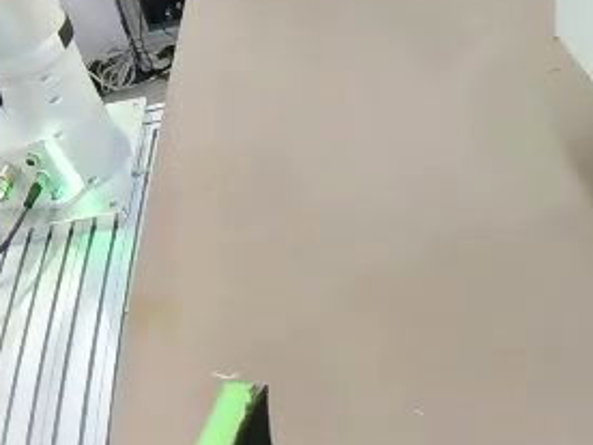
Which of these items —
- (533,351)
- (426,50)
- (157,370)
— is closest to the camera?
(533,351)

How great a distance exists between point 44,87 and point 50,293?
0.242 m

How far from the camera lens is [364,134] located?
727mm

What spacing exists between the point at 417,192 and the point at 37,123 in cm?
50.7

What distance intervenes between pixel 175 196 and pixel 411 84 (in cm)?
26.3

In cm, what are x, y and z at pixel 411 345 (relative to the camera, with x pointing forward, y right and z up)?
(54.7, 8.1, -8.9)

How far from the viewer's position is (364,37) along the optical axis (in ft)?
2.787

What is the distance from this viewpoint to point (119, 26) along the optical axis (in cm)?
255.6

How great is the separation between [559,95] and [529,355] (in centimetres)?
30.2

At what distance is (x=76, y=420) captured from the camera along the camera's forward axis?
742mm

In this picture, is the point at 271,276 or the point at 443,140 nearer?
the point at 271,276

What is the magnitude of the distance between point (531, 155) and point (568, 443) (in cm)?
28.5

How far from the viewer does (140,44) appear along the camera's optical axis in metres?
2.540

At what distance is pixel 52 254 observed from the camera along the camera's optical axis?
0.916 meters

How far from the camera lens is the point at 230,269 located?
64.0cm

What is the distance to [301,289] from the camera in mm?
610

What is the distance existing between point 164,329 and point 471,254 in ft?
0.823

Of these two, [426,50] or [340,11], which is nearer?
[426,50]

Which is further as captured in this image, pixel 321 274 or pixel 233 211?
pixel 233 211

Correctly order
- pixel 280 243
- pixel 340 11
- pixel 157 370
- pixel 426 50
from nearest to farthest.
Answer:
pixel 157 370 → pixel 280 243 → pixel 426 50 → pixel 340 11

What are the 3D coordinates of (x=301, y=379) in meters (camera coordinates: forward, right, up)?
(0.550, 0.002, -0.113)

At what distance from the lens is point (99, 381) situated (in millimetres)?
770

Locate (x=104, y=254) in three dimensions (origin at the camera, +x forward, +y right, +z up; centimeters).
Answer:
(90.2, -22.9, -4.0)
